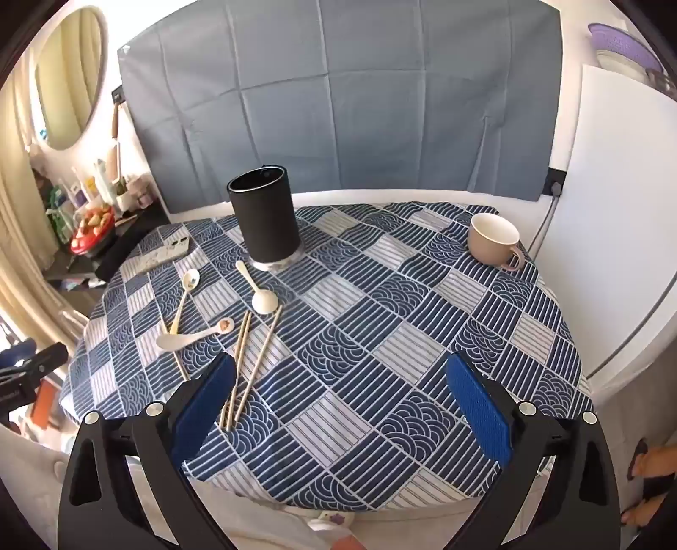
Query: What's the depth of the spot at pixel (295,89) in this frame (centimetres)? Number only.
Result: 46.1
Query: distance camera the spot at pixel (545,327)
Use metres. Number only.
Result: 0.324
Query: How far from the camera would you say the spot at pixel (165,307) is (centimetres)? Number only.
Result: 43.0
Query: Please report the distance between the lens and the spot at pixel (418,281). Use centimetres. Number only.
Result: 41.6
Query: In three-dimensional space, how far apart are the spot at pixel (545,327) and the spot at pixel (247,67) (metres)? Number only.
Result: 0.791
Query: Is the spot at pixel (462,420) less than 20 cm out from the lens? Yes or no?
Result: No.
